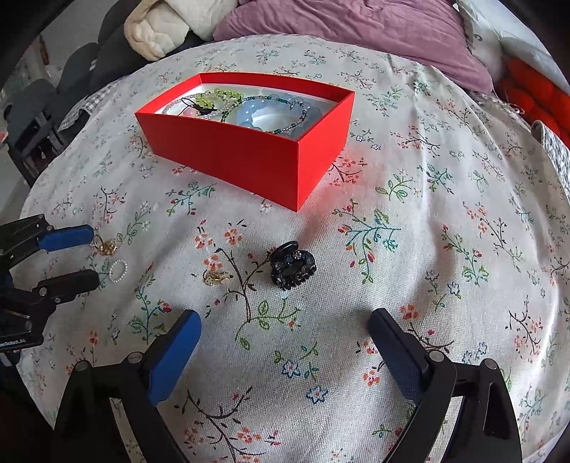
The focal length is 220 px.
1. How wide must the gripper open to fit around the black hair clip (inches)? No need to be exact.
1
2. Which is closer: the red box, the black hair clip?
black hair clip
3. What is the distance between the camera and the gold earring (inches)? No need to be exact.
6
